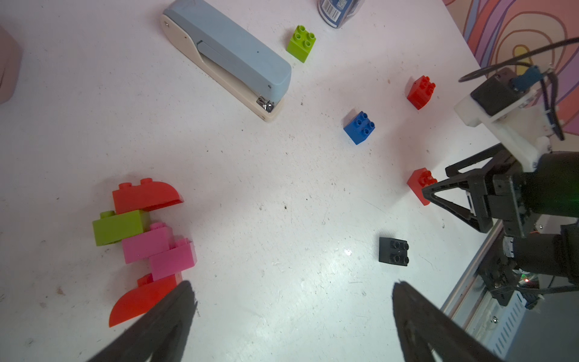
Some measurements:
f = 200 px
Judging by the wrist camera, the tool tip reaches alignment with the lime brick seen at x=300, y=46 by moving up.
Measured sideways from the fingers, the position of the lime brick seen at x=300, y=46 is 1.5 cm to the right.
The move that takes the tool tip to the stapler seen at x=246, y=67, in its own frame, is 4.4 cm to the left, 8.9 cm up and 16.9 cm forward.
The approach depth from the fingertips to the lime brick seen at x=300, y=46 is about 27.0 cm.
